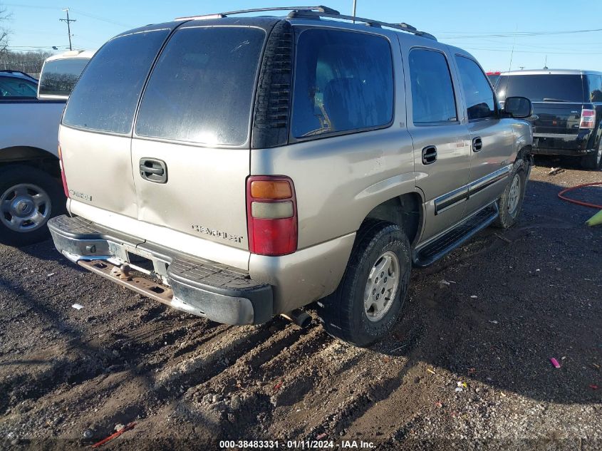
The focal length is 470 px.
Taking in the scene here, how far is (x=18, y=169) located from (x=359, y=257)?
3.96 m

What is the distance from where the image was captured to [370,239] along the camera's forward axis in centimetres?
301

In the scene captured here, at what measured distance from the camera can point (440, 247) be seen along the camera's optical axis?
4.23 meters

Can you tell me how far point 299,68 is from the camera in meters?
2.55

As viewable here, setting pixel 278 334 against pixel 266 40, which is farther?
pixel 278 334

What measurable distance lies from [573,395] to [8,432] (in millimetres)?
3194

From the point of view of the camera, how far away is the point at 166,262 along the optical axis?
2.80 m

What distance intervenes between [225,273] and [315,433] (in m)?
0.98

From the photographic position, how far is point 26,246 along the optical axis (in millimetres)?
5121

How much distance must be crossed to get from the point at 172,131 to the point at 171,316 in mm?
1639

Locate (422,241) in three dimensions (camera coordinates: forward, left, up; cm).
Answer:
(392, -101, -13)

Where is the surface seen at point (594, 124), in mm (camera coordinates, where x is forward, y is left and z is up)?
(9484, -5887, 2029)

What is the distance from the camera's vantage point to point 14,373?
294 cm

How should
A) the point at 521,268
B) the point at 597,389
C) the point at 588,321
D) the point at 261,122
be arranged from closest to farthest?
the point at 261,122, the point at 597,389, the point at 588,321, the point at 521,268

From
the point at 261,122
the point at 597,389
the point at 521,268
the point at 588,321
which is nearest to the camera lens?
the point at 261,122

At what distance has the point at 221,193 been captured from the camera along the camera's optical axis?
2.48m

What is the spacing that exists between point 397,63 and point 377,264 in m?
1.42

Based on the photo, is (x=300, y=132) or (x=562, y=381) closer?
(x=300, y=132)

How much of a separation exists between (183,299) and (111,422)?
0.76 m

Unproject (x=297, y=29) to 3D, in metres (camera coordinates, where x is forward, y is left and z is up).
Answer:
(2.61, 0.02, 1.08)

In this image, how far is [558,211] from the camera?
22.8 ft

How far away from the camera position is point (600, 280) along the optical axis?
14.9 feet

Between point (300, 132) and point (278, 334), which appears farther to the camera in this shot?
point (278, 334)
